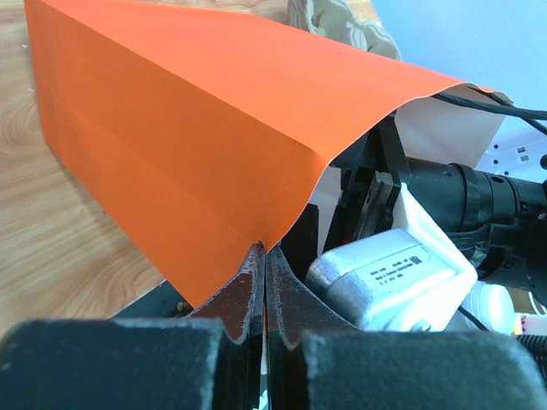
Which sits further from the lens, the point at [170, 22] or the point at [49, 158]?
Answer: The point at [49, 158]
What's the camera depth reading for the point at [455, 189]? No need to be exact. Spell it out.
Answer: Eighteen centimetres
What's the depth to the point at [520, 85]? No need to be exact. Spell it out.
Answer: Sixty-nine centimetres
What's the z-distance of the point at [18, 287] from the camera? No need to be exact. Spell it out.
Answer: Twenty-seven centimetres
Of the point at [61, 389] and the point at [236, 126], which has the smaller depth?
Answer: The point at [61, 389]
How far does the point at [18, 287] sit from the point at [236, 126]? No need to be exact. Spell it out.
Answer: Twenty-four centimetres
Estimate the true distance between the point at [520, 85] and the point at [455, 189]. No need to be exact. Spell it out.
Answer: Sixty-seven centimetres
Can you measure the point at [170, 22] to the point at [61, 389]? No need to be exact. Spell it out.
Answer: Twenty-three centimetres
